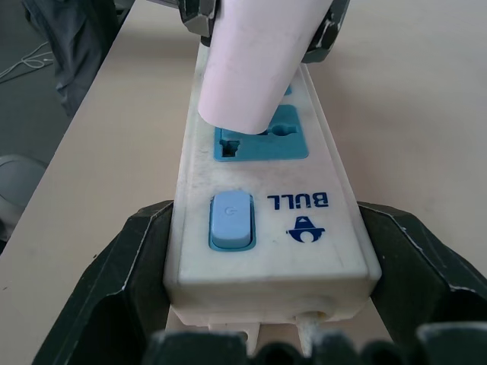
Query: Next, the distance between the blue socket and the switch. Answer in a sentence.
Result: distance from the blue socket to the switch is roughly 3.7 cm
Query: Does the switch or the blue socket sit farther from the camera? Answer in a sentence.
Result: Comparing the switch with the blue socket, the object at greater depth is the blue socket.
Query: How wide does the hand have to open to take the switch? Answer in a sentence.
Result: The switch is roughly 1.2 cm across.
